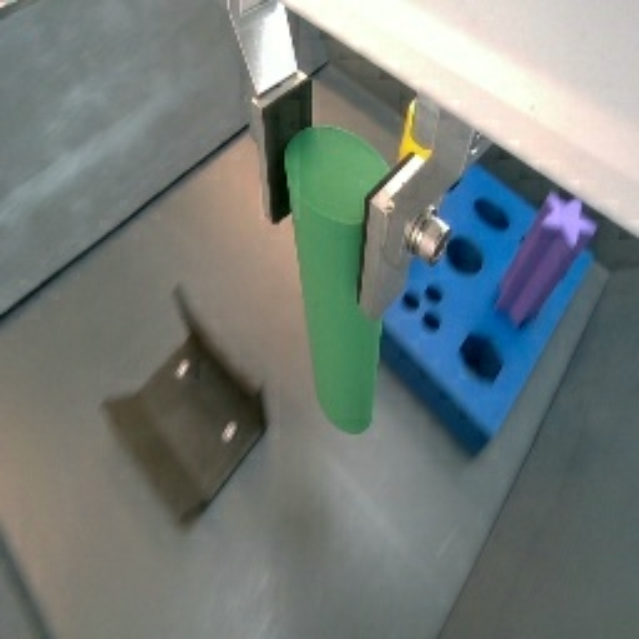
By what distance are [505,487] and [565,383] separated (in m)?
0.119

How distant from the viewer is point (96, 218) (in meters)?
0.486

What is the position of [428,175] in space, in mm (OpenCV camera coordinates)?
(32, -29, 106)

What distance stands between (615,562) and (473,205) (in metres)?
0.303

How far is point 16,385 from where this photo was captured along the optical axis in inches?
16.24

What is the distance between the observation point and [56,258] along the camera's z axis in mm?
465

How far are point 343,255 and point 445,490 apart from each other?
0.314 meters

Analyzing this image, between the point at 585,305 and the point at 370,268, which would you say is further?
the point at 585,305

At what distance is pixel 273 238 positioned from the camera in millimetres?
505

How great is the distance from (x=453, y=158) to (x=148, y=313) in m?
0.422

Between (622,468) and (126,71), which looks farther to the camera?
(126,71)

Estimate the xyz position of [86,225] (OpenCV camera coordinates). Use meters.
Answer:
(-0.281, -0.087, 0.481)

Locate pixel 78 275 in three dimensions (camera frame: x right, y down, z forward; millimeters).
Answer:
(-286, -40, 472)

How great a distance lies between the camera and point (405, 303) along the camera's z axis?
42.6 centimetres

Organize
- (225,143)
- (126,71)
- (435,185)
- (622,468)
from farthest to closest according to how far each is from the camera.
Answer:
(225,143), (126,71), (622,468), (435,185)

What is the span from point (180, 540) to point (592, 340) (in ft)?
1.540

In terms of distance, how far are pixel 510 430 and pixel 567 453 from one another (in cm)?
5.4

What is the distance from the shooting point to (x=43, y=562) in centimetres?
34.6

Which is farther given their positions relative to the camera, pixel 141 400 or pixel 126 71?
pixel 126 71

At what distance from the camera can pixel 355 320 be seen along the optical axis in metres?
0.157

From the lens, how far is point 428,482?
0.384 metres

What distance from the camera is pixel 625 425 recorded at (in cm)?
35.2

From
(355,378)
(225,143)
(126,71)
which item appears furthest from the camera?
(225,143)
